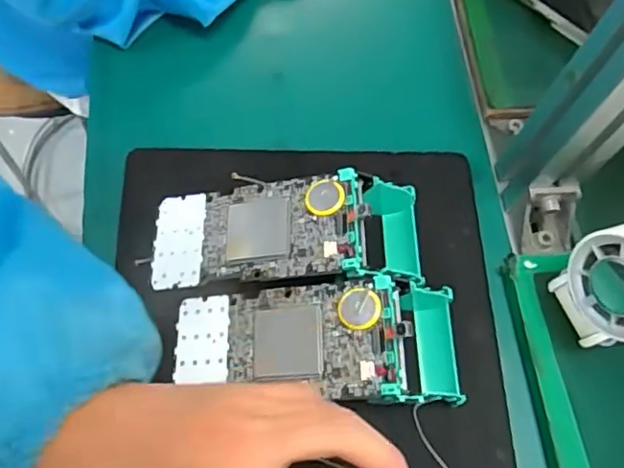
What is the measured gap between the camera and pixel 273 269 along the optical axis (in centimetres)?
36.3

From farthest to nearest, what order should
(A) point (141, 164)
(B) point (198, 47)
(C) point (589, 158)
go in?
(B) point (198, 47) > (A) point (141, 164) > (C) point (589, 158)

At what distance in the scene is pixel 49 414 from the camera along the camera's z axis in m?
0.24

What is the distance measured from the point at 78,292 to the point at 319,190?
6.37 inches

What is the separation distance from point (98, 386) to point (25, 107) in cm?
63.2

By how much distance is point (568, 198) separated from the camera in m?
0.41

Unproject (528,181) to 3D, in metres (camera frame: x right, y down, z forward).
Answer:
(0.145, -0.035, 0.405)

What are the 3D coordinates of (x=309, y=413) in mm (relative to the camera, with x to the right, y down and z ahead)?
(-1, 73, 245)

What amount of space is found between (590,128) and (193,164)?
257mm

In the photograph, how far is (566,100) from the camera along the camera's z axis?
355mm

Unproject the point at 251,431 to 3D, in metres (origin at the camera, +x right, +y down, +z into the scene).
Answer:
(-0.024, 0.079, 0.239)

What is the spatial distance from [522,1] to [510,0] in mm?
10

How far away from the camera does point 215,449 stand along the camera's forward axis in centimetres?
23.2

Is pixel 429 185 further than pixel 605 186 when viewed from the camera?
No

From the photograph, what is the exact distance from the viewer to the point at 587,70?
1.091 ft

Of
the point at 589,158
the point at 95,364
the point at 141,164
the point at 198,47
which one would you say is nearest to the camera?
the point at 95,364

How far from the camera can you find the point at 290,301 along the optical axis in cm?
36.2

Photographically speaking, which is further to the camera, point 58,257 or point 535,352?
point 535,352

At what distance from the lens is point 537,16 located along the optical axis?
1.661 feet

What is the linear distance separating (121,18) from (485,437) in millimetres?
395

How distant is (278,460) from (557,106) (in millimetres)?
266

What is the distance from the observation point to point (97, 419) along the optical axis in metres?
0.25

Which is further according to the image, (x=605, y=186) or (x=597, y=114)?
(x=605, y=186)
